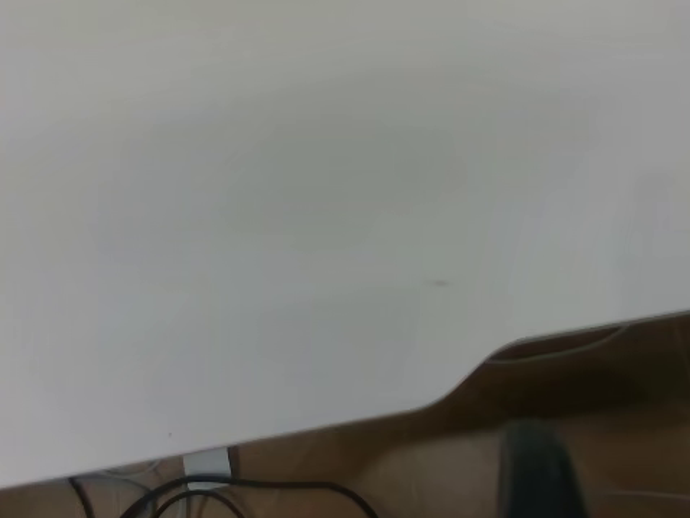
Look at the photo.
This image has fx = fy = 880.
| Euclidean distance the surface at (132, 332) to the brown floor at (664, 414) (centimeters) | 99.9 |
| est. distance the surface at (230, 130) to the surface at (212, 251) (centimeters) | 6.7 |
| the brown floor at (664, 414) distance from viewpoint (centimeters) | 125.4 |
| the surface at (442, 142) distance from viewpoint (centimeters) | 46.5 |
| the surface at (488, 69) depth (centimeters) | 47.3 |
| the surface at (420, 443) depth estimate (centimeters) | 130.5 |
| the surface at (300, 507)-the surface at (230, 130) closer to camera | surface at (230, 130) |
